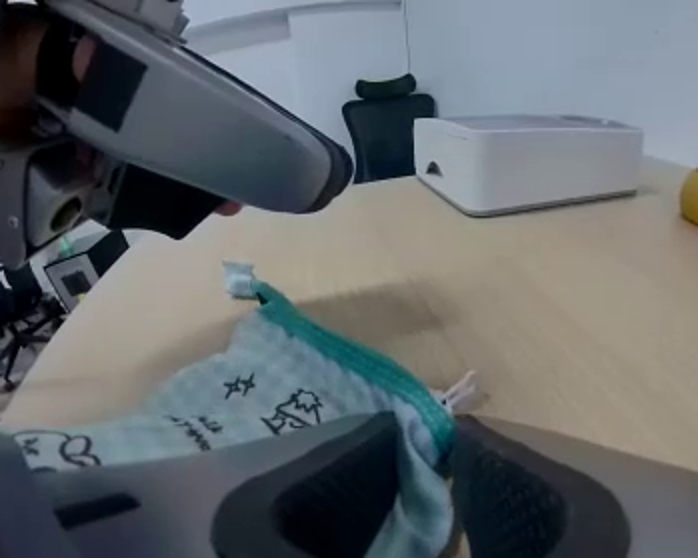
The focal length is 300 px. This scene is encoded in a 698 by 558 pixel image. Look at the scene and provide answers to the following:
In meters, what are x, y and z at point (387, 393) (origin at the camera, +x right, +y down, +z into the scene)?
(0.014, 0.047, 0.121)

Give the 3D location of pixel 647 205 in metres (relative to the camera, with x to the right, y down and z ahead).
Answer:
(0.341, -0.089, 0.238)

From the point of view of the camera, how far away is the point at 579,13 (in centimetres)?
47.1

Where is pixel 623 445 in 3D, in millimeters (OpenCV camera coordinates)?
(101, 67, 77)

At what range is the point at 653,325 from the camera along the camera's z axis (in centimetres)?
11.5

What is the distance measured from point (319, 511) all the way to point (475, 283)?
15.9 cm

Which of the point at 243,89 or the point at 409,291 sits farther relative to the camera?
the point at 409,291

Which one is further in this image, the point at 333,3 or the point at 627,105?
the point at 333,3

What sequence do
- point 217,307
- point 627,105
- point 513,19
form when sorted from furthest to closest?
point 513,19 > point 627,105 > point 217,307

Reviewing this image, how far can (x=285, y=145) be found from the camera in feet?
0.268

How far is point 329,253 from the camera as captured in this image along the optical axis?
0.860ft

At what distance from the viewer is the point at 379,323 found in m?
0.174

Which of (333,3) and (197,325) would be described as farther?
(333,3)

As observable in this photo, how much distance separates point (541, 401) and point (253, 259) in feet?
0.828

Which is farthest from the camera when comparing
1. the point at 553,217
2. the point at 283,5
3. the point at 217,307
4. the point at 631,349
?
the point at 283,5

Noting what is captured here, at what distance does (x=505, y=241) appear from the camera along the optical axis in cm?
22.6

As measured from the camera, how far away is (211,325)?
206 millimetres

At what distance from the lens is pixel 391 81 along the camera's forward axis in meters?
1.531

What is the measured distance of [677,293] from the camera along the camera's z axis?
0.413ft

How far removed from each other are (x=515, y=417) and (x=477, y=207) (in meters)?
0.212

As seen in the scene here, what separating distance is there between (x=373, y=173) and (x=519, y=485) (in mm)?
1616

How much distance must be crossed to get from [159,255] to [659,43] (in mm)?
956

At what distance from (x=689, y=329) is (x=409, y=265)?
192mm
